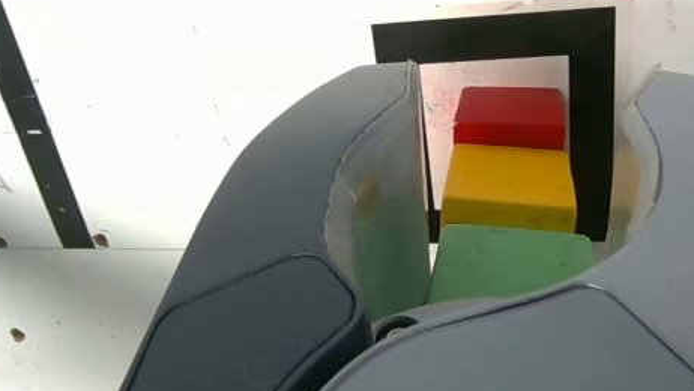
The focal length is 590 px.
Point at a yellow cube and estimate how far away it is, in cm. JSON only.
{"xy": [499, 185], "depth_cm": 19.2}
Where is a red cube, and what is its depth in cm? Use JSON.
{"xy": [494, 115], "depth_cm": 21.9}
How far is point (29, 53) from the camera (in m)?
0.273
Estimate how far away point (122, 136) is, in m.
0.283
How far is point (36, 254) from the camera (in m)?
0.321
